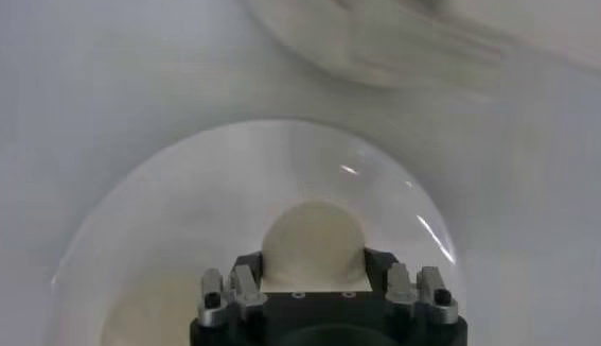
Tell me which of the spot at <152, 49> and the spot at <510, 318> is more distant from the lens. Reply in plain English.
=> It would be the spot at <510, 318>.
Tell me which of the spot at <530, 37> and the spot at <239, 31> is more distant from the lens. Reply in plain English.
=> It would be the spot at <530, 37>.
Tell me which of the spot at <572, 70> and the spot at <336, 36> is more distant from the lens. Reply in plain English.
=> It would be the spot at <572, 70>.
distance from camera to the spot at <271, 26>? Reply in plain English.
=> Somewhere near 27.5 centimeters.
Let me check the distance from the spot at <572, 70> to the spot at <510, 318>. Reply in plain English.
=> Straight line: 25.3 centimeters.
